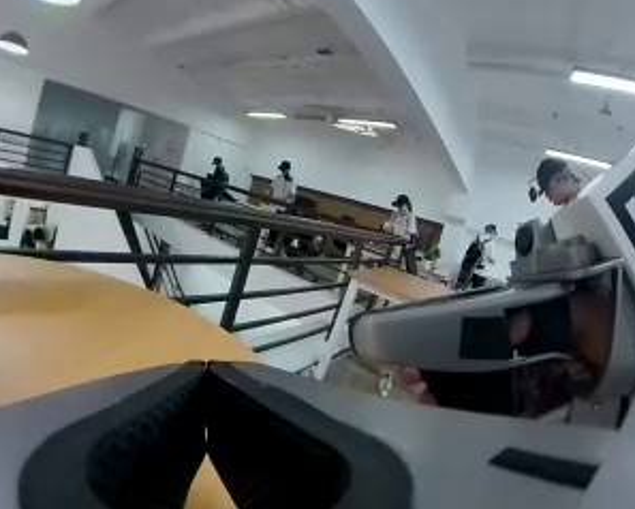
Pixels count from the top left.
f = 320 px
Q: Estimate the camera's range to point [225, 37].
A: 4405mm
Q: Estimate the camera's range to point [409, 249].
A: 3308mm
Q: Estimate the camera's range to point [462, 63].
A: 3832mm
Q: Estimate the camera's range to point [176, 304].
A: 766mm
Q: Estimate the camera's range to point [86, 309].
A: 558mm
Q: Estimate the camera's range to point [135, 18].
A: 3989mm
